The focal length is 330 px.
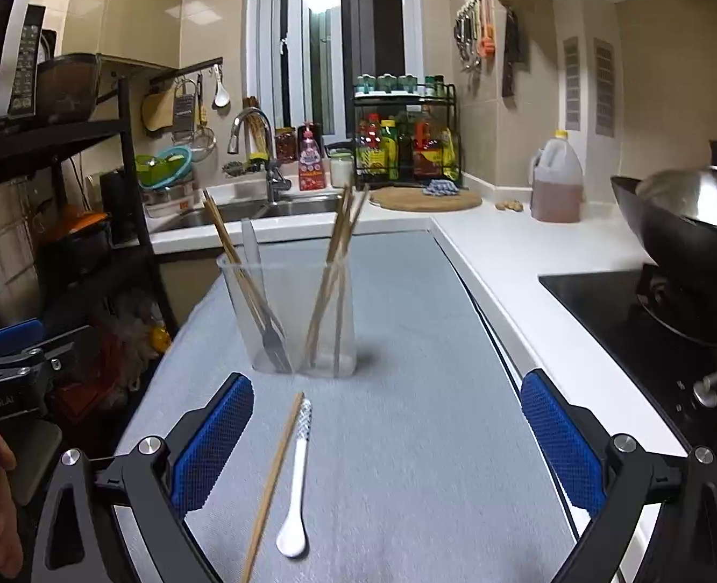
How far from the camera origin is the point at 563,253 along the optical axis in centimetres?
55.9

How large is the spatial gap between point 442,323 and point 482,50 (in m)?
0.816

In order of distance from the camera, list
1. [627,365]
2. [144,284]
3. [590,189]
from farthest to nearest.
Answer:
[144,284], [590,189], [627,365]

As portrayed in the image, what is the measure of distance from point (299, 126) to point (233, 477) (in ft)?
4.362

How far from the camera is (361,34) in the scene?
112.1cm

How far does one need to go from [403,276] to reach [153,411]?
0.483 m

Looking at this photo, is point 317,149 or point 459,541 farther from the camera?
point 317,149

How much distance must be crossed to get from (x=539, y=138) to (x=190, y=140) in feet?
4.514

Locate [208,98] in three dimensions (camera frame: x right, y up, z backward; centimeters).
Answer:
(-67.0, 82.5, -114.7)

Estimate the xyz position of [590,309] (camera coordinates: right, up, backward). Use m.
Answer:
(0.316, -0.026, -0.371)

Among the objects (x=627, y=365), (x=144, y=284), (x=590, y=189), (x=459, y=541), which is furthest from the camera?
(x=144, y=284)

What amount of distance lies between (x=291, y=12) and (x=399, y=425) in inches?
63.87

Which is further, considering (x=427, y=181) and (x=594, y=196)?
(x=427, y=181)

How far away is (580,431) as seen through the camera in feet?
0.229

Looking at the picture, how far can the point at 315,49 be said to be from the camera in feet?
3.835

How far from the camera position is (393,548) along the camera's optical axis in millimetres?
204

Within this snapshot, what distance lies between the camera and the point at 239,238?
838mm

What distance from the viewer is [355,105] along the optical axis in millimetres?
1111

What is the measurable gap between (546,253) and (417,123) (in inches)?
31.24

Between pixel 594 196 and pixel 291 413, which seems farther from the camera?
pixel 594 196

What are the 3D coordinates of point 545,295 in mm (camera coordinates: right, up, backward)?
(270, -7, -425)

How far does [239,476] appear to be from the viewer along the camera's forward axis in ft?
0.892

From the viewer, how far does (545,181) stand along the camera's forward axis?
71.6 cm
